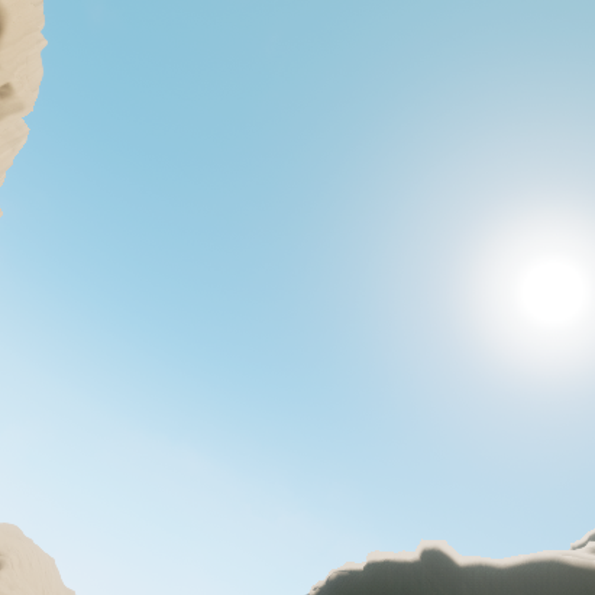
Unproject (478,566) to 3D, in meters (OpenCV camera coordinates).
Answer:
(10.99, 16.62, 27.48)

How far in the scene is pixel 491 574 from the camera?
2673cm

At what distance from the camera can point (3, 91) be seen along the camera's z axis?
25.4 metres

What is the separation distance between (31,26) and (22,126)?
939 cm

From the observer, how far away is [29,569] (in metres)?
71.9

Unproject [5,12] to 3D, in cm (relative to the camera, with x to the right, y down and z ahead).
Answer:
(-1427, -1366, 2316)

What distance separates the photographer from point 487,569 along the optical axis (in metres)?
27.0

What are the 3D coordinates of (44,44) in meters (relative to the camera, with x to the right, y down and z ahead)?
(-15.86, -15.53, 29.62)

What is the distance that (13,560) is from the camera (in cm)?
7071

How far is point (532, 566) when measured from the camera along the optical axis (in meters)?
25.2

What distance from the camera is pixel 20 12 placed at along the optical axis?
953 inches

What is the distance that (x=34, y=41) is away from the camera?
1040 inches

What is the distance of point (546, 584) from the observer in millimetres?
24242
